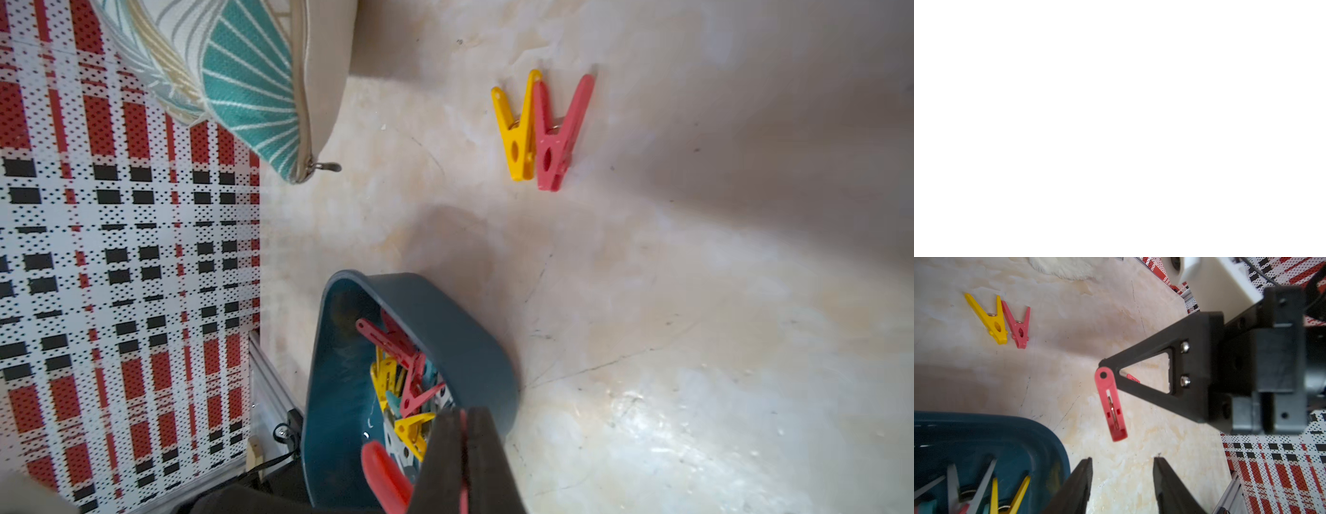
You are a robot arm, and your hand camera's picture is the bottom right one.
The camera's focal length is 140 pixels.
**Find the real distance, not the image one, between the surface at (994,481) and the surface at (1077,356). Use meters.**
0.164 m

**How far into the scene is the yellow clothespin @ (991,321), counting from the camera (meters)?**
0.156 m

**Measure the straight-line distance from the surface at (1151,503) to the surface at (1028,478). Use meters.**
0.210 m

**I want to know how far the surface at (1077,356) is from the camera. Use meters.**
0.229 m

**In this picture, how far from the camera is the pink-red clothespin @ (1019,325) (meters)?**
0.173 m

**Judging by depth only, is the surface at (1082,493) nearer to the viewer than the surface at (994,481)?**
Yep

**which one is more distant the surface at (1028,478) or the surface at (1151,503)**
The surface at (1151,503)

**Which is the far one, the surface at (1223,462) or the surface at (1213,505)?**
The surface at (1223,462)

